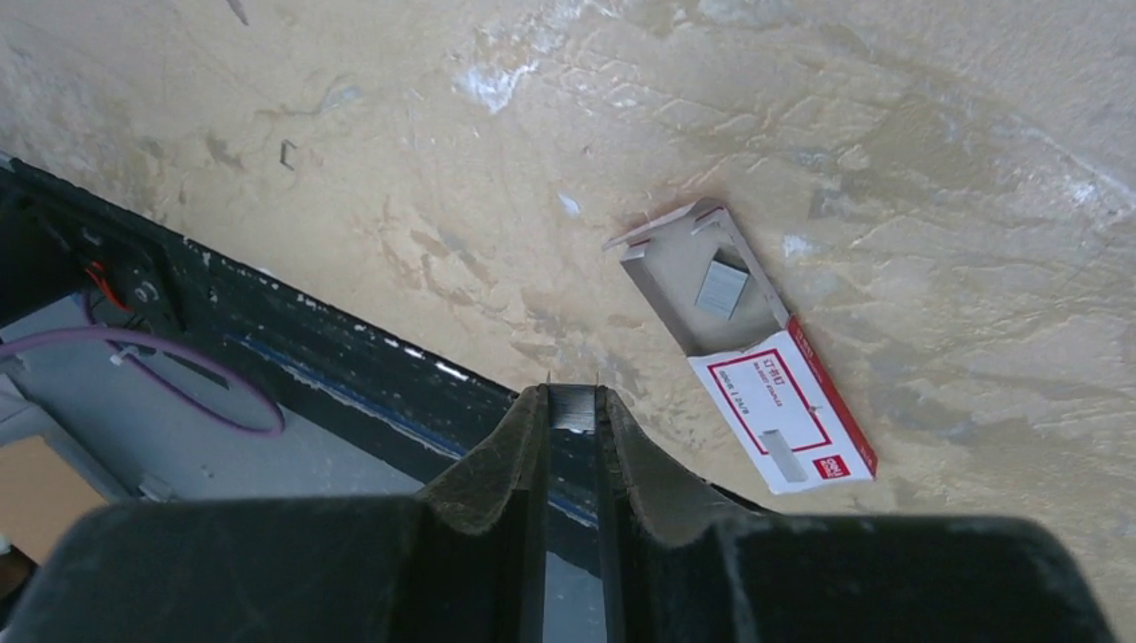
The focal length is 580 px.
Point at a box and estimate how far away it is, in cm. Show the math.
Position in the image: (691, 267)
Opposite edges: (703, 384), (799, 320)
Span in pixels = √((799 - 703)² + (384 - 320)²) = 115 px
Real span ≈ 4.1 cm
Distance = focal length × real span / span in pixels = 580 × 4.1 / 115 = 20.7 cm
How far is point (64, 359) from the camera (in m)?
0.559
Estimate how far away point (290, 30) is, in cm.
21.3
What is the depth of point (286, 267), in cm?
30.6
